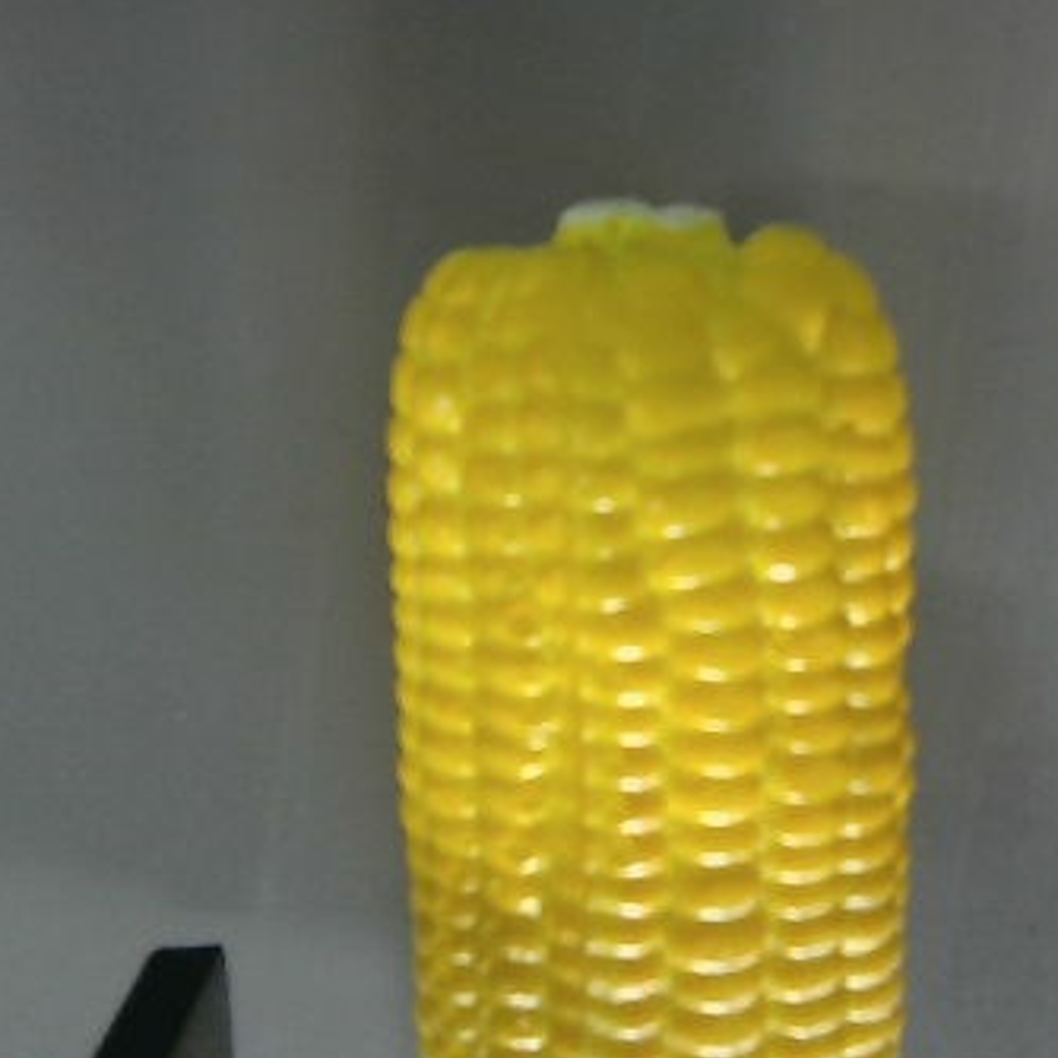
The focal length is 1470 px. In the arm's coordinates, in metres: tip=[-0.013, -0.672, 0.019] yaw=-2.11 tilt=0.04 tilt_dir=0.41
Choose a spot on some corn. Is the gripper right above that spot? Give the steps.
Corn: pixel (650, 489)
Spot straight below the gripper: (663, 974)
Error right in the image ≈ -0.003 m
Error up in the image ≈ 0.057 m
Image right, in the arm's axes = (cos(yaw), sin(yaw)) = (cos(-2.11), sin(-2.11)) = (-0.513, -0.858)
Image up, in the arm's axes = (-sin(yaw), cos(yaw)) = (0.858, -0.513)
Move = error right · image right + error up · image up = -0.003 · (-0.513, -0.858) + 0.057 · (0.858, -0.513) = (0.050, -0.027) m
Target = tip + move = (-0.013, -0.672) + (0.050, -0.027) = (0.037, -0.699) m
Distance to move = √(0.050² + (-0.027)²) = 0.057 m
Lined up (within 0.02 m)? 0.057 ≥ 0.02, so no
